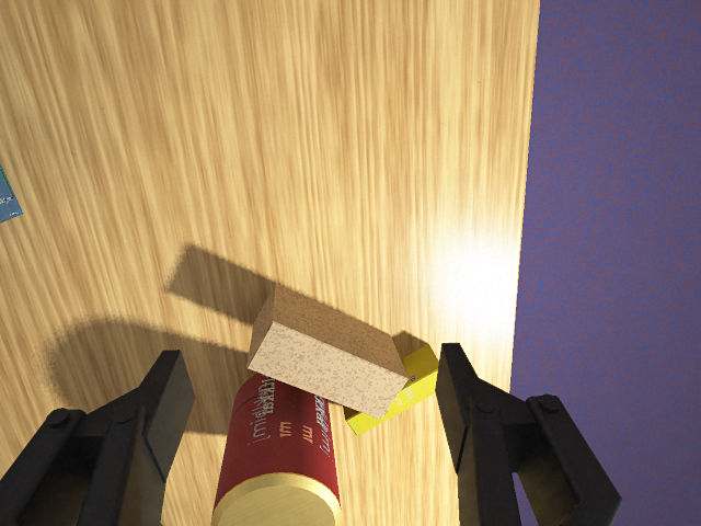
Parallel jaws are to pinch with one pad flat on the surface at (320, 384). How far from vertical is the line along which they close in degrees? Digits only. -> 0
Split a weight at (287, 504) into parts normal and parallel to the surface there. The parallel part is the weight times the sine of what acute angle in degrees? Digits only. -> 0
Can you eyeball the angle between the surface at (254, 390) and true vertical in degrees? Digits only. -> 0
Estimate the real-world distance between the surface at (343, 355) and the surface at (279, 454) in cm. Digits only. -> 7
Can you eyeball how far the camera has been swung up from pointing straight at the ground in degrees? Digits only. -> 22
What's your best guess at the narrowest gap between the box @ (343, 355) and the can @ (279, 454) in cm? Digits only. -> 2
